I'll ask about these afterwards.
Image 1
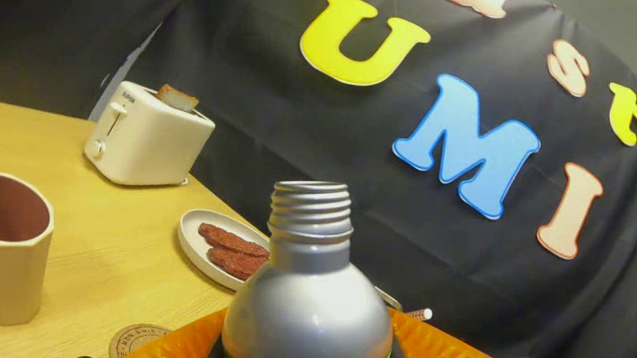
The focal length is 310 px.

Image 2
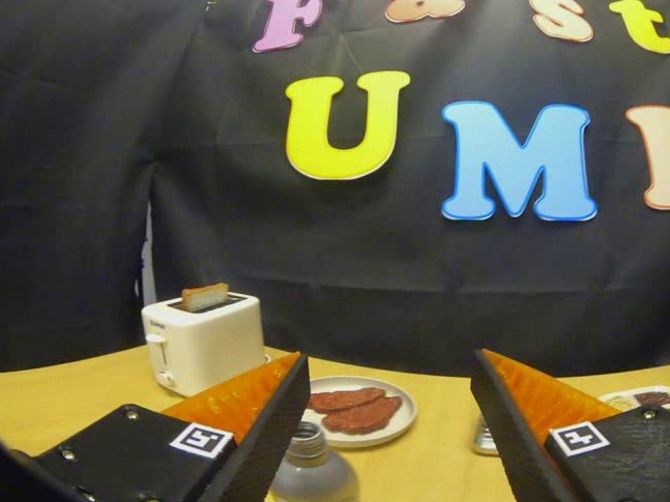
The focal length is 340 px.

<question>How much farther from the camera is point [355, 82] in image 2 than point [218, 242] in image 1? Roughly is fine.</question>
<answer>32 cm</answer>
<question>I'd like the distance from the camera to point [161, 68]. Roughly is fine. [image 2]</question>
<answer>95 cm</answer>
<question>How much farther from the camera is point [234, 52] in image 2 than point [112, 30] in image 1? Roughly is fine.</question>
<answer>16 cm</answer>
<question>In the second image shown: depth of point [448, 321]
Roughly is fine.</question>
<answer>65 cm</answer>
